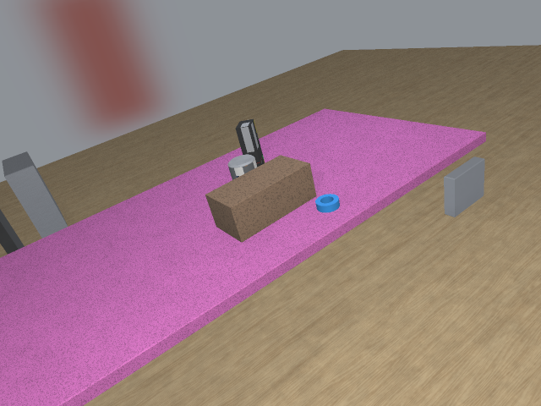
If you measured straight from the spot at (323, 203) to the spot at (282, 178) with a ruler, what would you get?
11.2 centimetres

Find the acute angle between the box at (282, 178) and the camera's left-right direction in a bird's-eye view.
38°

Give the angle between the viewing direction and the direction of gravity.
62°

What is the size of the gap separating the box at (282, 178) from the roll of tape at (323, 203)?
3.4 centimetres

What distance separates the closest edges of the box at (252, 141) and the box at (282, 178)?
12.1 centimetres

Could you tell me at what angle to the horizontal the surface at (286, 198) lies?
90°

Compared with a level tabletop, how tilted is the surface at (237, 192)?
0°

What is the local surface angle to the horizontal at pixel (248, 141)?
90°

